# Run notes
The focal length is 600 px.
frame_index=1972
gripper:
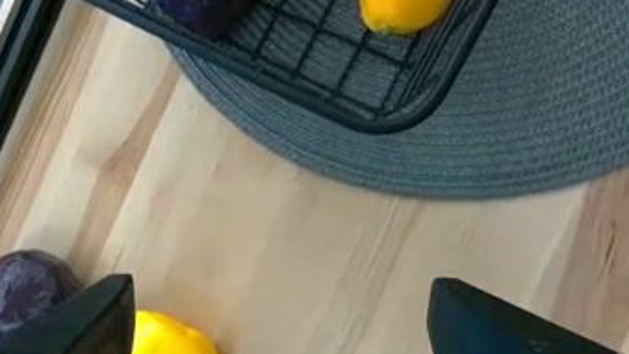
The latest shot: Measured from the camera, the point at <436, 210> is 320 mm away.
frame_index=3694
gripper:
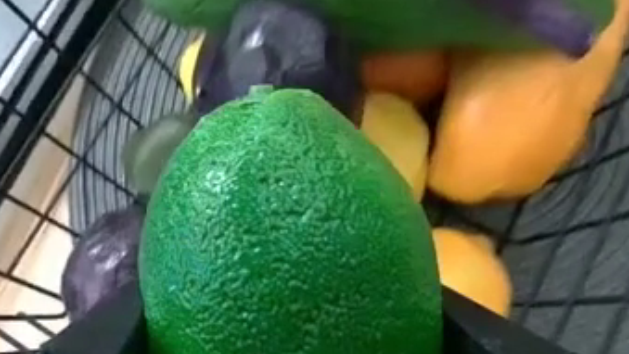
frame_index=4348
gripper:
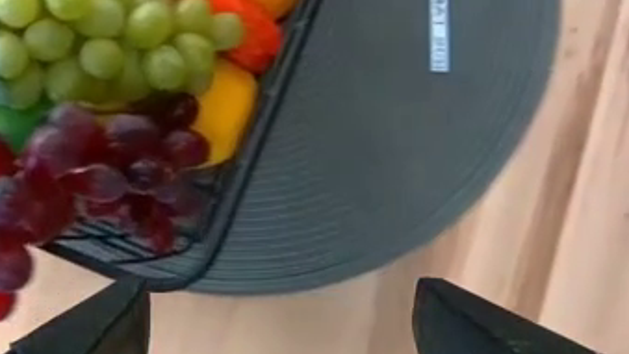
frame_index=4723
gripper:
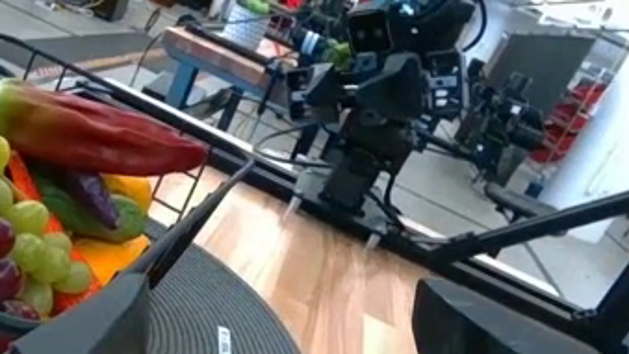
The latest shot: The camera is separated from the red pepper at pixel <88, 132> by 325 mm.
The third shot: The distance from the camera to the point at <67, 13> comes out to 232 mm.
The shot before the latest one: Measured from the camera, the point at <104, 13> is 243 mm away.
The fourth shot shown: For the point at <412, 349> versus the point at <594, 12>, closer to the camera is the point at <412, 349>.
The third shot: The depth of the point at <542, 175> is 348 mm.
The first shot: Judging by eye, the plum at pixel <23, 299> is 301 mm from the camera.
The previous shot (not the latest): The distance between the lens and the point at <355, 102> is 354 mm.
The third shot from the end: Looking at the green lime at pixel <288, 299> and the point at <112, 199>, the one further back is the point at <112, 199>.
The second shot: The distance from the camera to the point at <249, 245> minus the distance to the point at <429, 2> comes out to -130 mm.
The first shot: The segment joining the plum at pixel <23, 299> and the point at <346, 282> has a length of 173 mm.
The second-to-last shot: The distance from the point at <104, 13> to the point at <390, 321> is 212 mm.
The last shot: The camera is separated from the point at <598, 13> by 4962 mm.
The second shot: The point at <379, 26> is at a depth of 218 mm.
